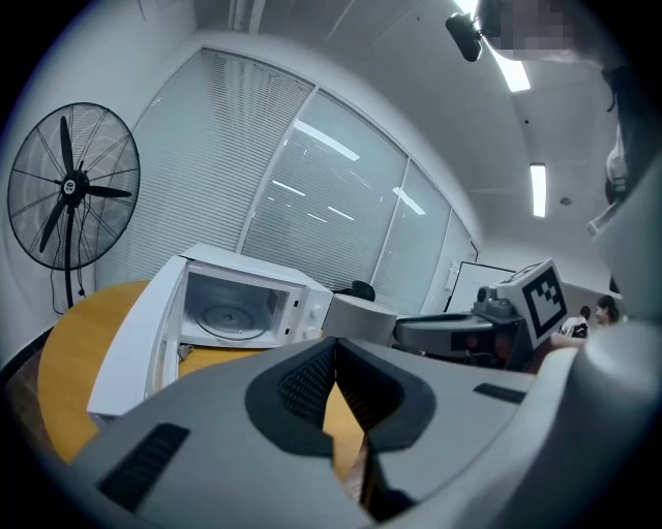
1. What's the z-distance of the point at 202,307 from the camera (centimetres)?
44.7 cm
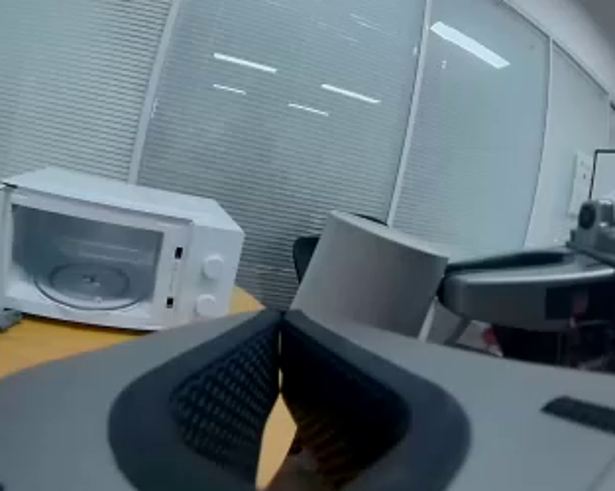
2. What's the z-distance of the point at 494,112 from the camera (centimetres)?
138.2 cm
